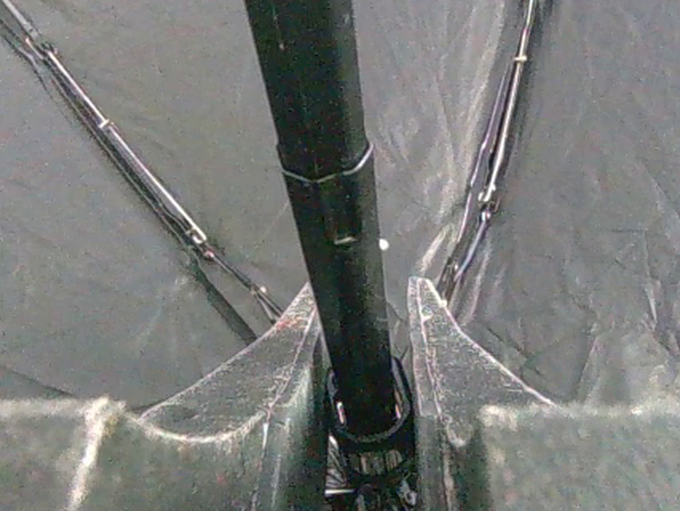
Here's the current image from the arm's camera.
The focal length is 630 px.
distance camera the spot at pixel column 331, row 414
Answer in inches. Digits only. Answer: 4.2
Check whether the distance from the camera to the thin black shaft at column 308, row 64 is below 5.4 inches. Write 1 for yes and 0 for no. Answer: 1
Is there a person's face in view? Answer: No, there isn't.
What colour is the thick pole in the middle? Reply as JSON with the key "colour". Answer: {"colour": "black"}
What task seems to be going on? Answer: Handling an open umbrella
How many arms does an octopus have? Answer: Eight
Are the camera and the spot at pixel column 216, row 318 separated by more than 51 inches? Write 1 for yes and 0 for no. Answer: 0
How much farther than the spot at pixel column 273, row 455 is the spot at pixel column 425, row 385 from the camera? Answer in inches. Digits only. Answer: 0.9
